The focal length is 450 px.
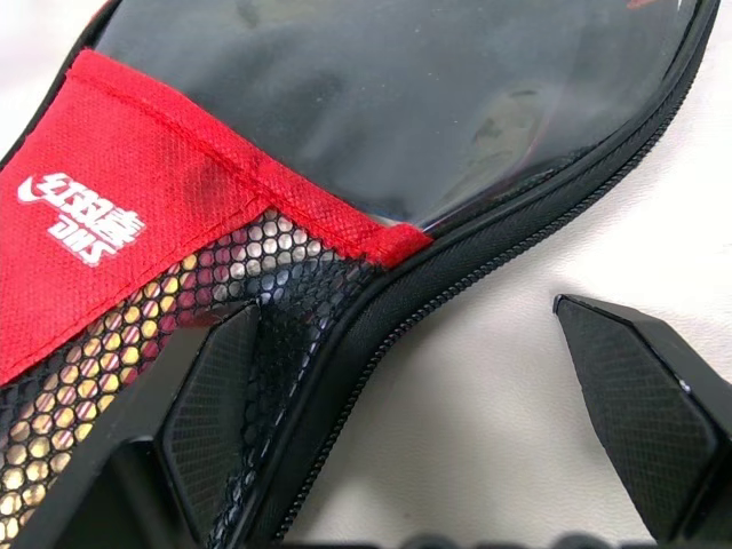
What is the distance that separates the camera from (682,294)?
0.334 ft

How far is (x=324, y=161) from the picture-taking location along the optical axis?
0.358 ft

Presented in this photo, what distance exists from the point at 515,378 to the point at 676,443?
3.9 centimetres

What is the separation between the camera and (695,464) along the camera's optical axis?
0.201 ft

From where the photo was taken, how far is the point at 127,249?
10.5cm

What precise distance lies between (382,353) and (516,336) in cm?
3.3

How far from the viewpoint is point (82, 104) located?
126mm

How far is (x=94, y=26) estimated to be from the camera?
14.0cm

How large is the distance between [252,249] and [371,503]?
2.46 inches

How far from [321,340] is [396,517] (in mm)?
44

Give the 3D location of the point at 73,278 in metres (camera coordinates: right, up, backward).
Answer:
(-0.067, -0.001, -0.105)

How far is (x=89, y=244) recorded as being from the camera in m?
0.108

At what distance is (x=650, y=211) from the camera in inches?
4.26

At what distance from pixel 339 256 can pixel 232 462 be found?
45 mm

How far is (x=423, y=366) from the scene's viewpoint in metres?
0.107

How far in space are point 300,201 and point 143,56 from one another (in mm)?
72

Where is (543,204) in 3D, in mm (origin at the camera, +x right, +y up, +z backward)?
(38, 15, -94)

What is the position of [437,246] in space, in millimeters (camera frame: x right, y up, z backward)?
(16, 6, -91)
